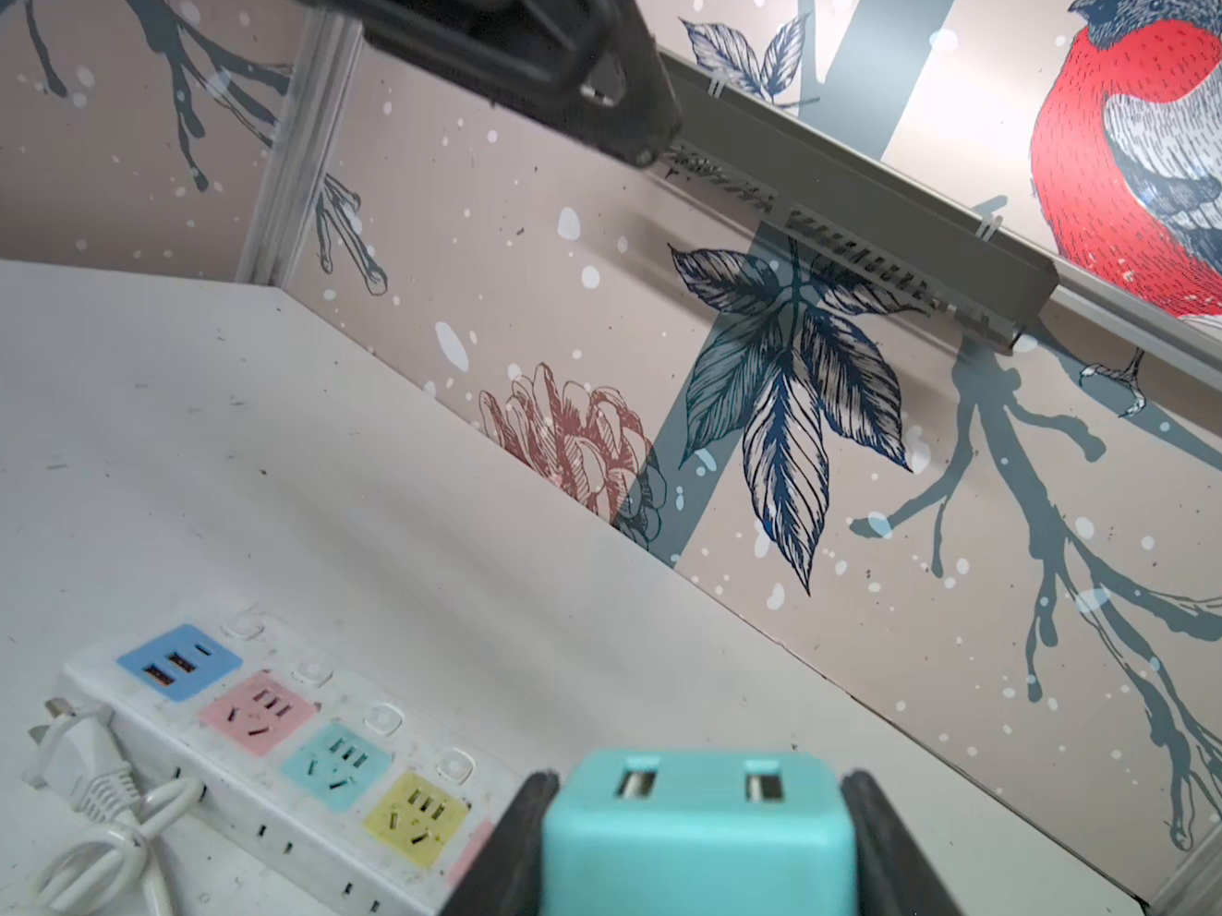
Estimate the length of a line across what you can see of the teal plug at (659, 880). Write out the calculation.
Actual size ≈ 3.8 cm
Edge pixels: (542, 880), (856, 880)
Size in the image = 856 − 542 = 314 px
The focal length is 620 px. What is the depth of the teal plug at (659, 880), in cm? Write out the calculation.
Distance from the camera = focal length × actual size ÷ size in the image = 620 × 3.8 ÷ 314 = 7.5 cm
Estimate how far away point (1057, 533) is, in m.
0.60
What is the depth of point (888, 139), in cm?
60.5
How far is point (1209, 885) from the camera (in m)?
0.57
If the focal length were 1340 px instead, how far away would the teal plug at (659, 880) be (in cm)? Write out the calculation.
Distance from the camera = focal length × actual size ÷ size in the image = 1340 × 3.8 ÷ 314 = 16.2 cm
